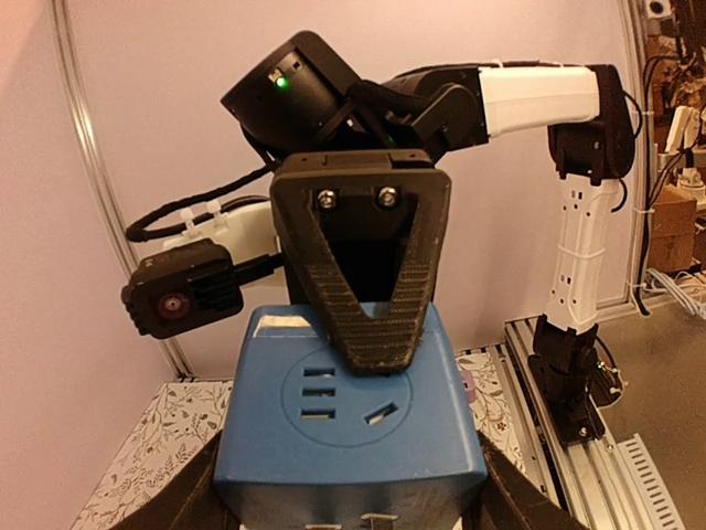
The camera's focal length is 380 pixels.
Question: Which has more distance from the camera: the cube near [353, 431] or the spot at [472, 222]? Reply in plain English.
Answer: It's the spot at [472, 222].

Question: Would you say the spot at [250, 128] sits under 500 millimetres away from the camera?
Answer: yes

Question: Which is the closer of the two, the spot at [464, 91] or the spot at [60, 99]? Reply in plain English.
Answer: That would be the spot at [464, 91].

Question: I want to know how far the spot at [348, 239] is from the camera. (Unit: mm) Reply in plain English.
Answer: I'd estimate 135 millimetres.

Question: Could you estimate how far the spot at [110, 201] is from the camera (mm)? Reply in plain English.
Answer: Maybe 662 millimetres.

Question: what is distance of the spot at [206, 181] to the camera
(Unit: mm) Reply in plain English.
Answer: Estimated at 642 millimetres.

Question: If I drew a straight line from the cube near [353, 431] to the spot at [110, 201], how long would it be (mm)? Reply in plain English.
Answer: roughly 780 millimetres

